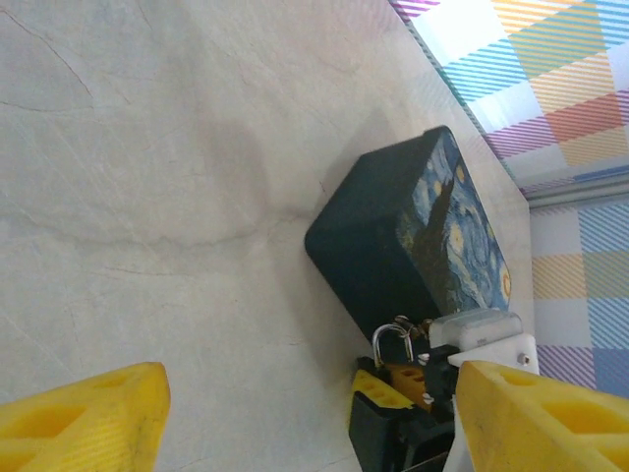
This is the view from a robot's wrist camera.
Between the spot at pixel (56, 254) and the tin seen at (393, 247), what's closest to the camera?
The spot at pixel (56, 254)
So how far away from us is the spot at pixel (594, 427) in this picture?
2.7 inches
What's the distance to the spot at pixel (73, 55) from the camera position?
6.7 inches
